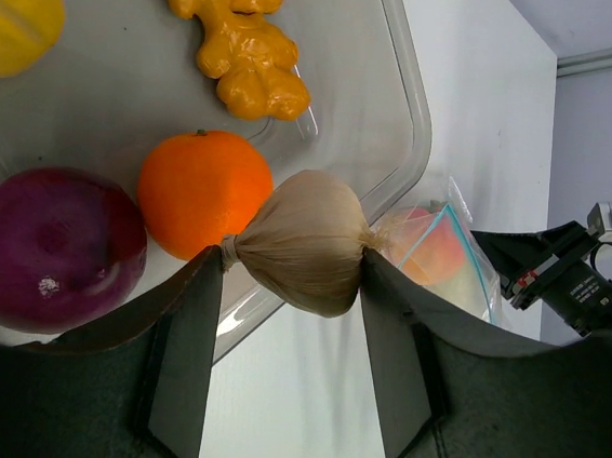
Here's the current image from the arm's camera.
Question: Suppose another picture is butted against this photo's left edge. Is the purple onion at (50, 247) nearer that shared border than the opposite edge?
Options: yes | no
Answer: yes

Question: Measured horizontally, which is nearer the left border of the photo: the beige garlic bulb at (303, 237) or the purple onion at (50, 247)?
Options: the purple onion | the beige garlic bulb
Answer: the purple onion

